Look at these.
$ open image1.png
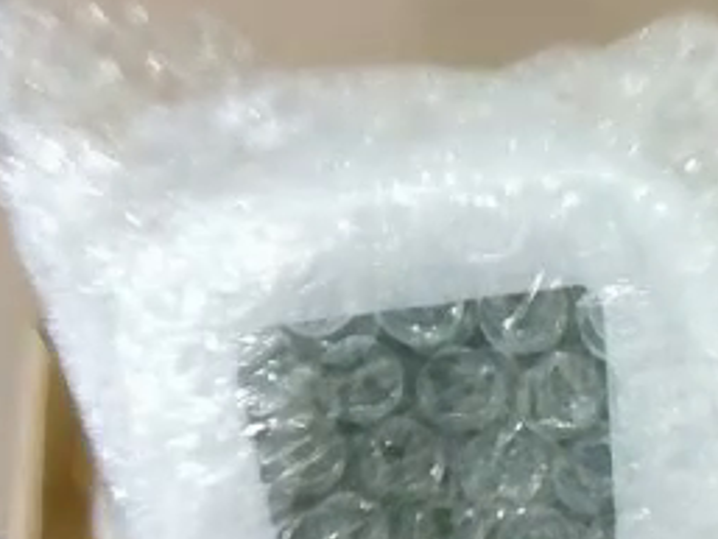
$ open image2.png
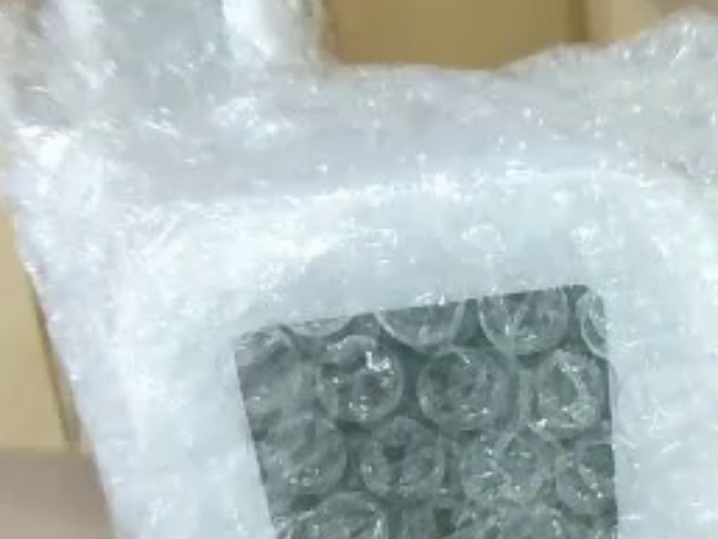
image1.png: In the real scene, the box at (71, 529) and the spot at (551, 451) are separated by 23.7 in, point to point.
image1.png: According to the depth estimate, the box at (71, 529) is 25.5 in from the camera.
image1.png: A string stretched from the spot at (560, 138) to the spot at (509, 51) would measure 16.7 in.
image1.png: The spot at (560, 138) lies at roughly 3.9 in from the camera.
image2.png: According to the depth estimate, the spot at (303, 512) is 4.3 in from the camera.
